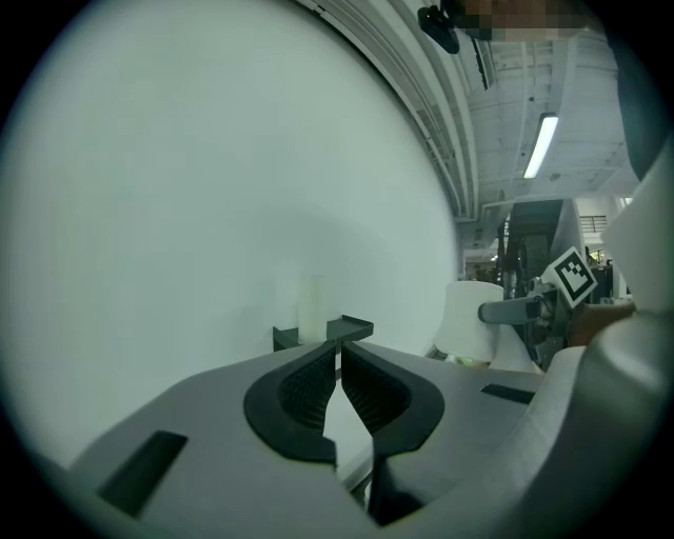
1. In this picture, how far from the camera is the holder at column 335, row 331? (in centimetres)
I'd say 27.3 centimetres.
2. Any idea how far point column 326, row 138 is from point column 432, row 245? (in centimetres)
Close to 108.0 centimetres.
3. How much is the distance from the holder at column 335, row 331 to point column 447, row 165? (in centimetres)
Best guess: 256.4 centimetres.
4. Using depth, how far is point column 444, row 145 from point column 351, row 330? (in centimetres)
Close to 221.9 centimetres.
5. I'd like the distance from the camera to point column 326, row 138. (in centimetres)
Around 35.5 centimetres.
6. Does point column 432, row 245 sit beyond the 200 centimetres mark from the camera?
no
